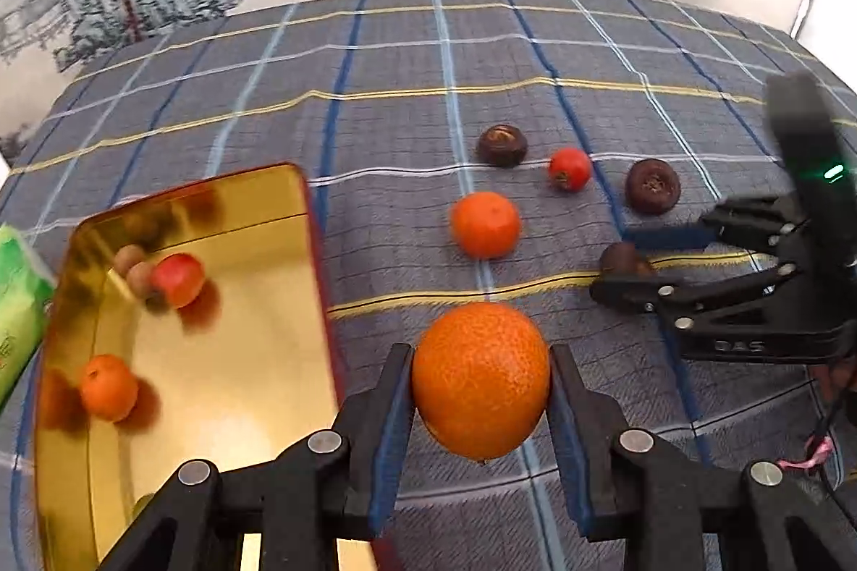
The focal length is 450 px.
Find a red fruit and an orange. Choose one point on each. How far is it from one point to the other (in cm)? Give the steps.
Red fruit: at (180, 276), depth ≈ 21.8 cm
Orange: at (482, 360), depth ≈ 9.8 cm
Offset across the image ≈ 17.7 cm
Depth offset = 21.8 - 9.8 = 12.0 cm
Distance = √(offset across the image² + depth offset²) = √(17.7² + 12.0²) = 21.4 cm
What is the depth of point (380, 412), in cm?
8.6
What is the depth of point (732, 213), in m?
0.238
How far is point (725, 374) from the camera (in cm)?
23.0
